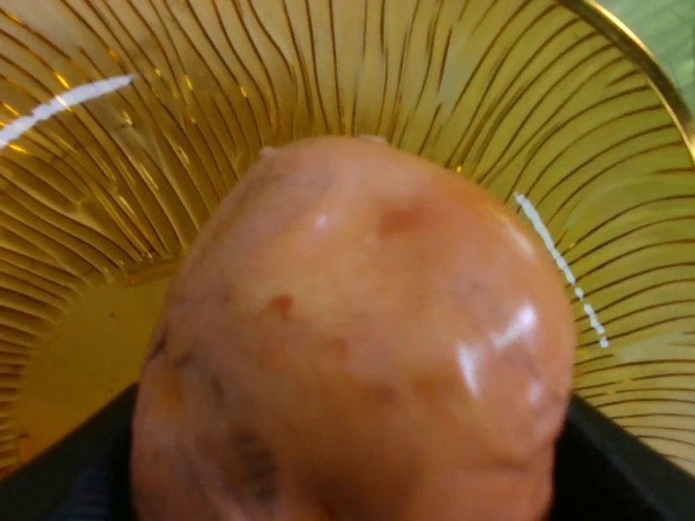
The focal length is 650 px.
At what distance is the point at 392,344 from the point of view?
0.250 feet

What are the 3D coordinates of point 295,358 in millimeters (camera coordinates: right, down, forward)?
(-6, 11, 76)

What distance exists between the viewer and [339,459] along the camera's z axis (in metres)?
0.076

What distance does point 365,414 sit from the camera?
0.075 metres

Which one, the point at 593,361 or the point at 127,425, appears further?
the point at 593,361

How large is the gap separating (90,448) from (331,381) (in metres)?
0.038

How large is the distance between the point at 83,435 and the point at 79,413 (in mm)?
75

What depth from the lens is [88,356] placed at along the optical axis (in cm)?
15.7

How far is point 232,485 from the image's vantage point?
7.9 cm

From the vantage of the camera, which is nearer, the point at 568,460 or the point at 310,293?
the point at 310,293

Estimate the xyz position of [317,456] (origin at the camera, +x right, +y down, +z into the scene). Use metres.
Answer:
(-0.004, 0.023, 0.076)

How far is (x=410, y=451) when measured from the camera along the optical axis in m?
0.075

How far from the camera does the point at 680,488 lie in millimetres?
82

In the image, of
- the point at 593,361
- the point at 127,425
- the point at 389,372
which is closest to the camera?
the point at 389,372

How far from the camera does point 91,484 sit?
0.272 ft

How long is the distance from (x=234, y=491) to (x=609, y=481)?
0.161 ft
